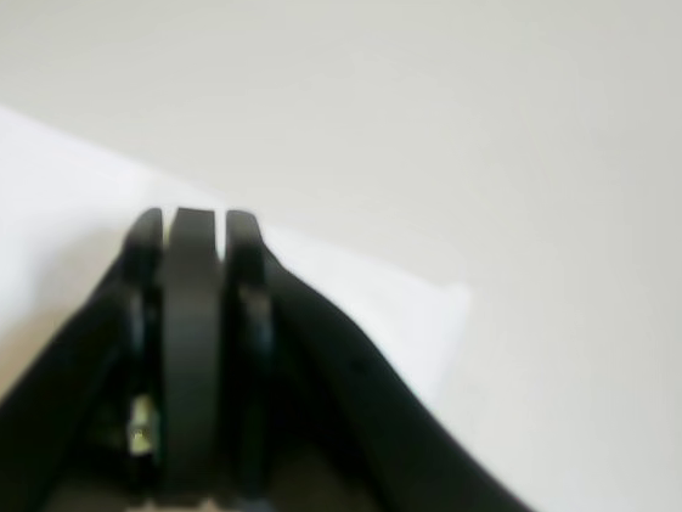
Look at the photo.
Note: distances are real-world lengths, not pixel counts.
What's the straight distance from the spot at pixel 63,105 over to the spot at pixel 336,263? No need to be exact.
8 cm
How far from the camera would you say the spot at pixel 63,105 is? No need to be exact.
17 cm
Let me know the depth of the spot at pixel 469,275. No need to be exact.
17 cm
From where this photo was taken, how far away is the spot at pixel 665,193? No need to be exact.
19 cm
